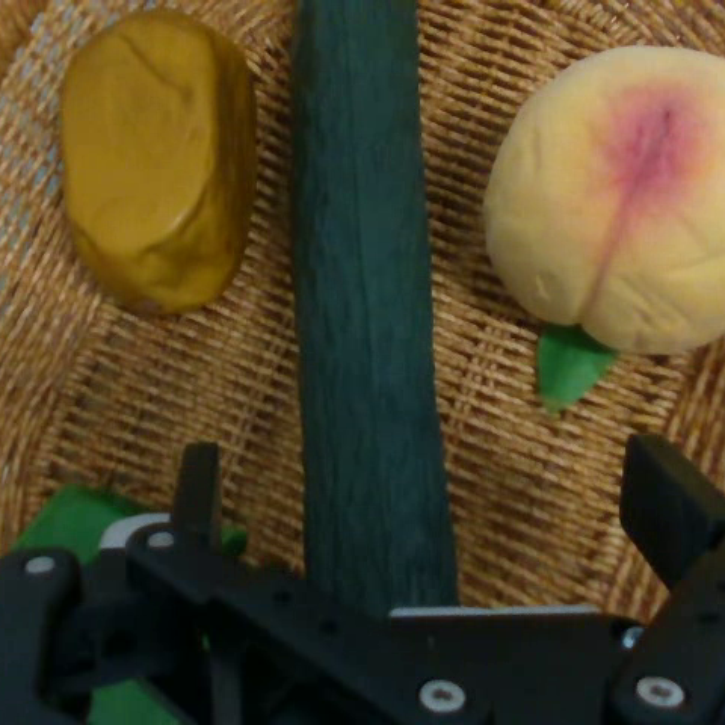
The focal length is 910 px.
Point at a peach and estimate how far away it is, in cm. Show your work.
Location: (633, 212)
Endpoints: (618, 49), (618, 349)
Size in the image = 349 - 49 = 300 px
Real size ≈ 7.4 cm
Depth = focal length × real size / size in the image = 910 × 7.4 / 300 = 22.4 cm
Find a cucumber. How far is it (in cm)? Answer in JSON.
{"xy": [369, 272], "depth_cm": 23.2}
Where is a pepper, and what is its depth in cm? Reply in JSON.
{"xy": [65, 527], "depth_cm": 21.3}
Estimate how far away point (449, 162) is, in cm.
29.0
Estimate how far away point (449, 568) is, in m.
0.216
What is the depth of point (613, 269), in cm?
21.8
